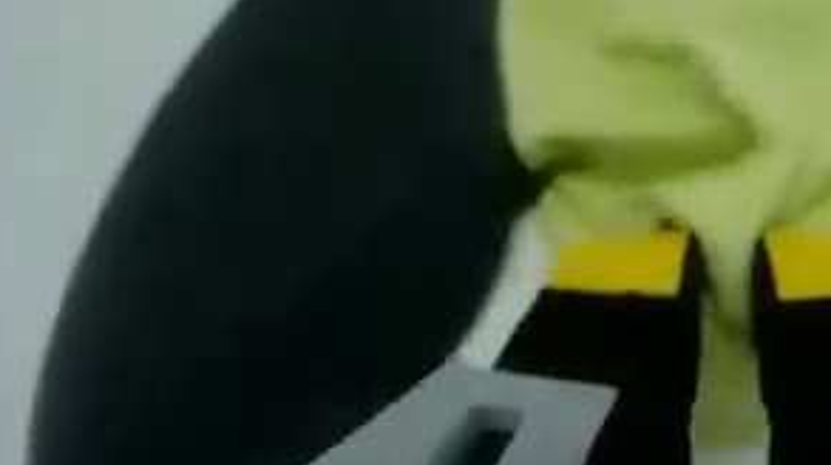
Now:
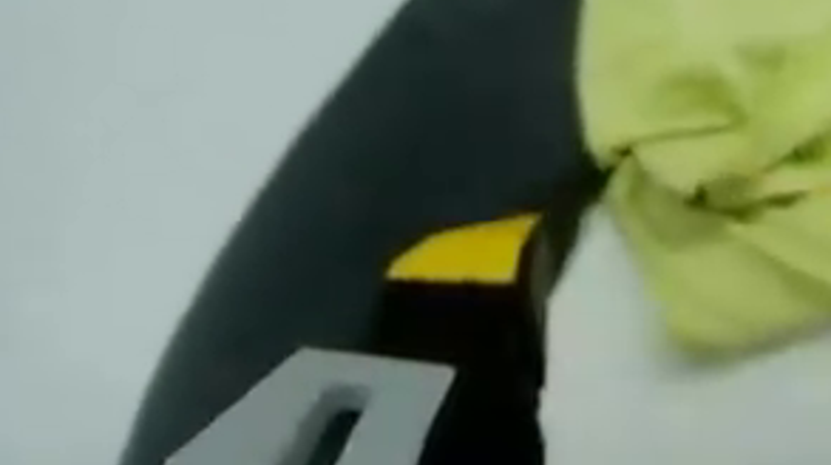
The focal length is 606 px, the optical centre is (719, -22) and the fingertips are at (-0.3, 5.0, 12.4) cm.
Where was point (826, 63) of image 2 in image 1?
[794, 26]
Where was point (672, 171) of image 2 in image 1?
[603, 153]
